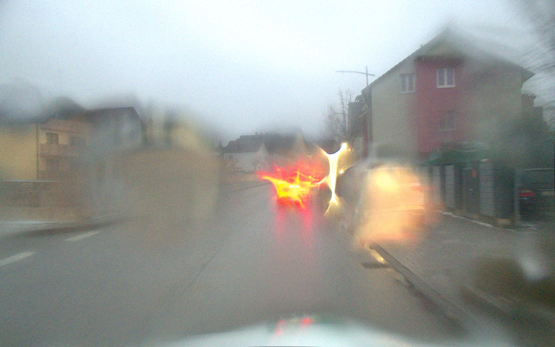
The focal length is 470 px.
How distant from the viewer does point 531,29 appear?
179 inches

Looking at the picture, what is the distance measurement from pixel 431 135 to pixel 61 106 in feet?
134

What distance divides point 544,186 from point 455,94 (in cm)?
1820

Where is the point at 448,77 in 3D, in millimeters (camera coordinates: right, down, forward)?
(11098, -5927, 31137)

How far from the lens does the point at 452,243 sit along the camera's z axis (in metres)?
9.83

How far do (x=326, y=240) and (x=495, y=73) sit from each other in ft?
20.8

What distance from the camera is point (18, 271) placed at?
6.94 metres

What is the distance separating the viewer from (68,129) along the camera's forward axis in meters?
53.4

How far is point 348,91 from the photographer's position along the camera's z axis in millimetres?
25168

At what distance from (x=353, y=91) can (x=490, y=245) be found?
54.3 ft

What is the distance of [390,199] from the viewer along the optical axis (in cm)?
1301

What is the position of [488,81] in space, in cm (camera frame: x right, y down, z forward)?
(230, -95, 520)

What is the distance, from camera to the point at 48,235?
1054 cm

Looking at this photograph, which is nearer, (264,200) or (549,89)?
(549,89)

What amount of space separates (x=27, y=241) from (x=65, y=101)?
162 feet

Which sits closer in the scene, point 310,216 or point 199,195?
point 310,216

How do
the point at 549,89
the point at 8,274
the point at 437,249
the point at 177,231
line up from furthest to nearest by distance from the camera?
the point at 177,231, the point at 437,249, the point at 8,274, the point at 549,89

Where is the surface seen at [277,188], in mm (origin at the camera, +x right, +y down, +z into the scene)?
(-210, 800, 22661)

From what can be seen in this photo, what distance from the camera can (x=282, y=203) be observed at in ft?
74.2

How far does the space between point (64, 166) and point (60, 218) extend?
44883 mm

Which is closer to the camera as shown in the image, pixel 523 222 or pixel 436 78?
pixel 523 222

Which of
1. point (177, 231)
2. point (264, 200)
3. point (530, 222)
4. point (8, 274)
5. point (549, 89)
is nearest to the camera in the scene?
point (549, 89)

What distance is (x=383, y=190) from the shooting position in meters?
13.0
